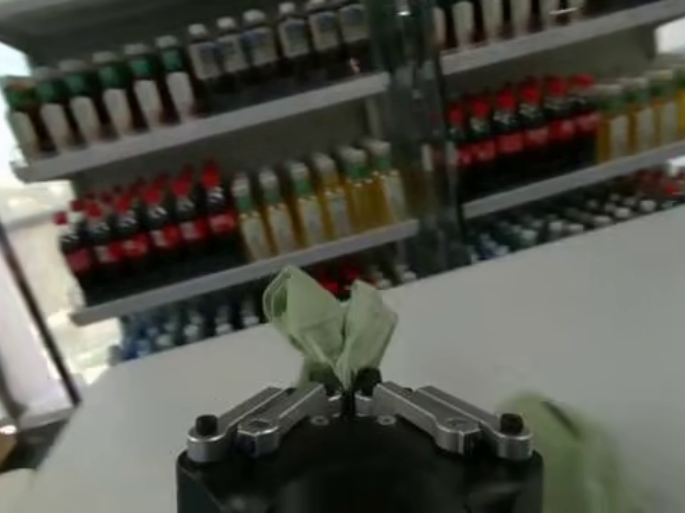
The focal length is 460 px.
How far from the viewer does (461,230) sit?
110.0 centimetres

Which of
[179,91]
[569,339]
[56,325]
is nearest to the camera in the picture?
[569,339]

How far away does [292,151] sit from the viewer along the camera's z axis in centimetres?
137.4

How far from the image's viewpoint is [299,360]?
52.4cm

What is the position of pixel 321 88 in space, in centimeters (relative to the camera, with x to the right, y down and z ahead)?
(-5.1, -39.3, 108.3)

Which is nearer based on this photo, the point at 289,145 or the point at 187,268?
the point at 187,268

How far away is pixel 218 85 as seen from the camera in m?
1.062

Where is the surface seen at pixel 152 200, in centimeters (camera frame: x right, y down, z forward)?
(-45.6, -13.5, 107.9)

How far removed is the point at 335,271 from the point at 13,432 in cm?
151.5

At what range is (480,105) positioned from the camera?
1.180 meters

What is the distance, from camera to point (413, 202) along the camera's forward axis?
1.140 m

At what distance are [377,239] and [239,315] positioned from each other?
1.422ft

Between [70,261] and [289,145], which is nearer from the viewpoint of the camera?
[70,261]

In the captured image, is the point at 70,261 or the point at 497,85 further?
the point at 497,85

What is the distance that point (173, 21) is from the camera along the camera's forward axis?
1234 millimetres

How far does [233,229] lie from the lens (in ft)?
3.646

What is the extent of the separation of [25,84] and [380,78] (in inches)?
31.29

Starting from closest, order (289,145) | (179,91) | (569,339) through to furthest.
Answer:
(569,339) < (179,91) < (289,145)

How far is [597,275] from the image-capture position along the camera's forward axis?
1.844 feet

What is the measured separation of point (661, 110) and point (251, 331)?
4.064ft

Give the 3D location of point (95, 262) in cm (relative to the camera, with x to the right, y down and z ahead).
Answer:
(-59.3, 1.5, 106.6)

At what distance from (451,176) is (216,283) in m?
0.609

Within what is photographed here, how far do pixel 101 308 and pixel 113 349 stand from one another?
0.515 feet
